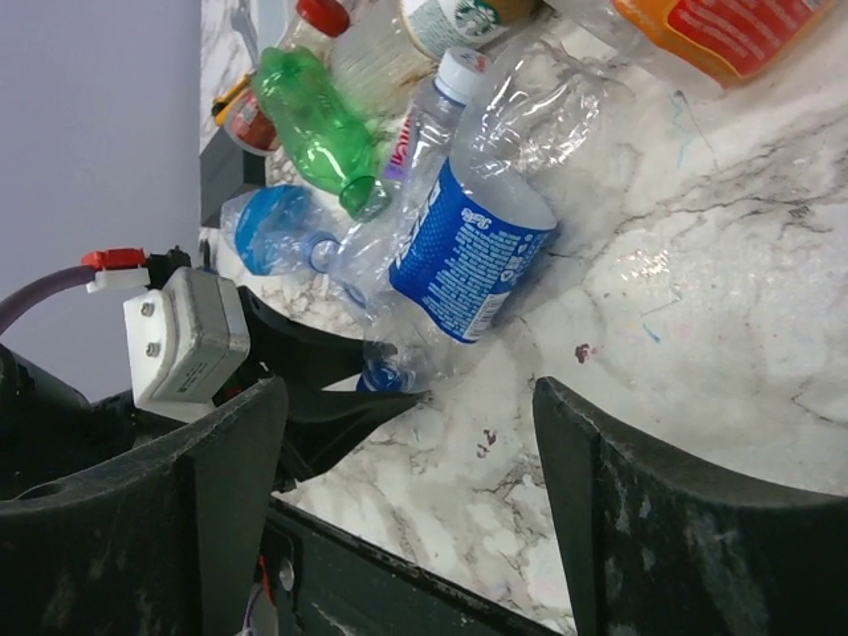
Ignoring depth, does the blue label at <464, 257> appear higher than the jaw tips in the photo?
Yes

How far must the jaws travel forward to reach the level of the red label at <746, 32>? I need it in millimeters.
Approx. 86 mm

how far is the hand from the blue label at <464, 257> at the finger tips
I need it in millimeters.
Approx. 110 mm

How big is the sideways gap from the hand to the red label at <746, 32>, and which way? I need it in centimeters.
10.3 cm to the right

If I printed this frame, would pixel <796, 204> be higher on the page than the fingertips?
Yes

